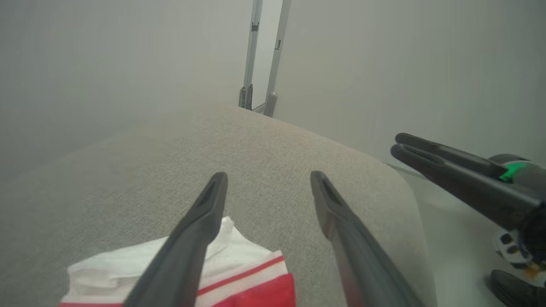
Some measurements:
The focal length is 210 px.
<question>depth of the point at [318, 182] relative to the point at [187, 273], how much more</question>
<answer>by 1.4 in</answer>
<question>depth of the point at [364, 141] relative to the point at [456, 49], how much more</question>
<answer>by 10.6 in</answer>
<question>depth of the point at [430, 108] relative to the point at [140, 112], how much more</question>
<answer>by 5.0 in</answer>
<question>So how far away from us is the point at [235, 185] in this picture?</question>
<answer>Close to 11.1 in.</answer>
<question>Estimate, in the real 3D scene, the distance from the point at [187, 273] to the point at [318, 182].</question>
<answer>Close to 2.4 in.</answer>
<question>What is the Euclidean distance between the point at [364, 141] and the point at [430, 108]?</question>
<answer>Best guess: 10.2 in.</answer>
